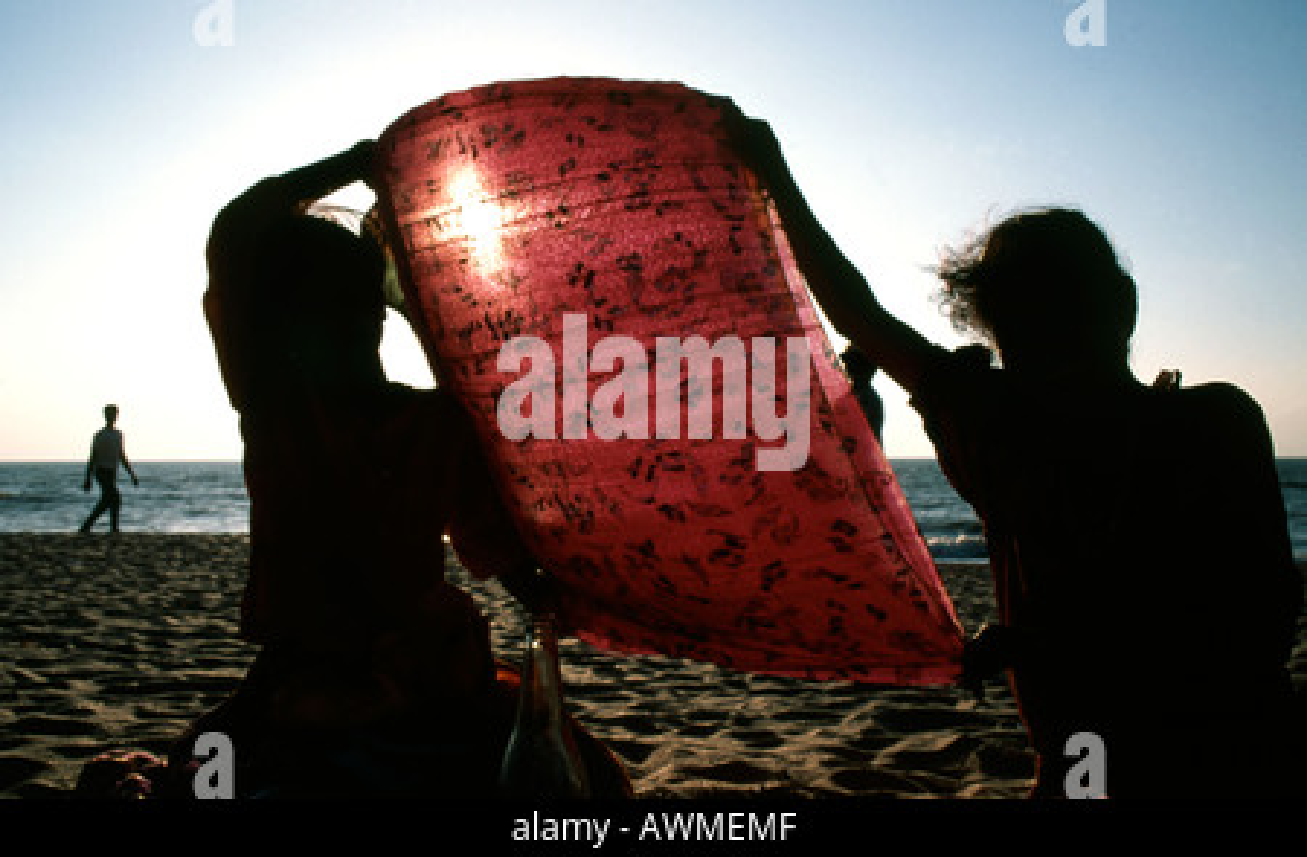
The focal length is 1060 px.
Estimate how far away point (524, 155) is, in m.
1.595
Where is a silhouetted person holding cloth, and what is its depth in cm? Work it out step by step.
Pixel: (349, 521)
Edges: (291, 172), (402, 794)
Apparent size = sqrt((402 - 291)**2 + (794 - 172)**2) = 632 px
Real size ~ 98.7 cm
Distance from the camera = focal length * real size / apparent size = 1060 * 98.7 / 632 = 165.5 cm
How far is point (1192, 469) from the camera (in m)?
1.604
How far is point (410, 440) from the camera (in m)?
1.651
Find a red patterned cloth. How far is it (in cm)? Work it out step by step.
Pixel: (646, 277)
Edges: (466, 97), (855, 678)
Apparent size = sqrt((855 - 466)**2 + (678 - 97)**2) = 699 px
Real size ~ 106.5 cm
Distance from the camera = focal length * real size / apparent size = 1060 * 106.5 / 699 = 161.5 cm
